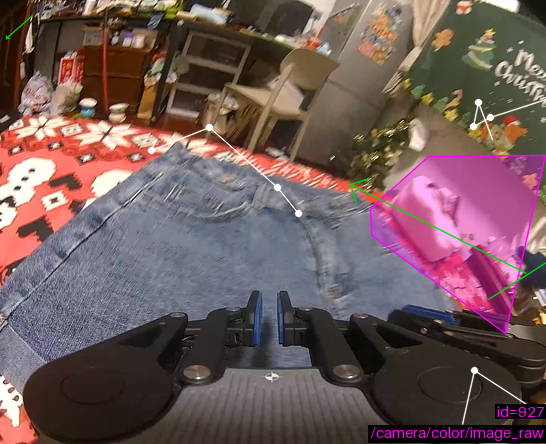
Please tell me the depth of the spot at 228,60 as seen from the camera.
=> The distance from the camera to the spot at 228,60 is 1480 mm.
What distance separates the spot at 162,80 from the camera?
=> The z-distance from the camera to the spot at 162,80 is 1214 mm.
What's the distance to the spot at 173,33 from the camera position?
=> The depth of the spot at 173,33 is 1012 mm.
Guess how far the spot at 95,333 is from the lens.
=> In this image, the depth of the spot at 95,333 is roughly 125 mm.
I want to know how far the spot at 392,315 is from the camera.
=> Along the camera's viewing axis, the spot at 392,315 is 202 mm out.
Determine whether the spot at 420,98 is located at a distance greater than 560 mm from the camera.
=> yes
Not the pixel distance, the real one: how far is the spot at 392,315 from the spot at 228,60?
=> The 3D distance between the spot at 392,315 and the spot at 228,60 comes to 1900 mm.
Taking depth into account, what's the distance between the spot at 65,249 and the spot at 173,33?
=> The actual distance between the spot at 65,249 and the spot at 173,33 is close to 1510 mm.
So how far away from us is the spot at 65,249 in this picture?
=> The range from the camera to the spot at 65,249 is 151 mm.
